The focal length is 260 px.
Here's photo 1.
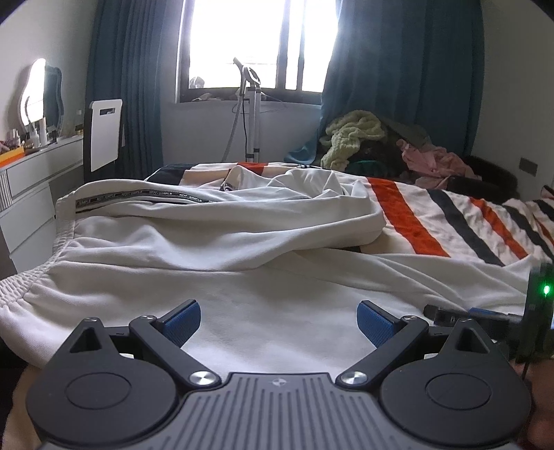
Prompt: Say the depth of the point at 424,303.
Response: 31.4 centimetres

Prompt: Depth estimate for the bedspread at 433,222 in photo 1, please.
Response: 59.7 centimetres

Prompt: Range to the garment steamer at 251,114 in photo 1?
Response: 165.3 centimetres

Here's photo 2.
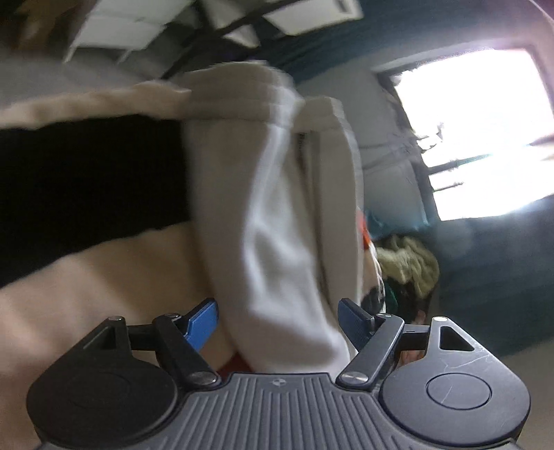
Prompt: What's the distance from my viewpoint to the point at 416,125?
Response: 148.7 centimetres

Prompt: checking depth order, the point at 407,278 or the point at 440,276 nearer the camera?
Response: the point at 407,278

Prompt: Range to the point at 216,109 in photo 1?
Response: 168.3 centimetres

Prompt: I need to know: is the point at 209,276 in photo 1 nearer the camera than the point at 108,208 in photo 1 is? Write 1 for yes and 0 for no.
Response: 1

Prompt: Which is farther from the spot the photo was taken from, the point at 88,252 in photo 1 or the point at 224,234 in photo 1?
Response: the point at 224,234 in photo 1

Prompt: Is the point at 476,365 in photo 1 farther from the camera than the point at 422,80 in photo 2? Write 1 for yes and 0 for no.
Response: 0

